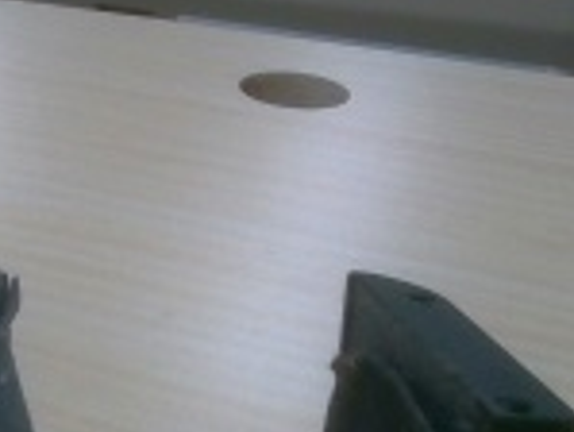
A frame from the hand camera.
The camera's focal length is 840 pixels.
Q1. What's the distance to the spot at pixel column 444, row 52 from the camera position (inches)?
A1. ~63.5 in

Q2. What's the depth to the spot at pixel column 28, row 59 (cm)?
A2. ~39.9 cm

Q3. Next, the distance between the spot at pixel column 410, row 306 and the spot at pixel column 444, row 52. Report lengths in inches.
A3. ~61.7 in

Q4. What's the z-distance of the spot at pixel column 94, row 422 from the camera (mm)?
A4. ~187 mm

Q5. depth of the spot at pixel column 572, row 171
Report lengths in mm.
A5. ~356 mm

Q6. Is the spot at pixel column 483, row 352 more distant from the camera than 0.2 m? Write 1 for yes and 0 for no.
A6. 0

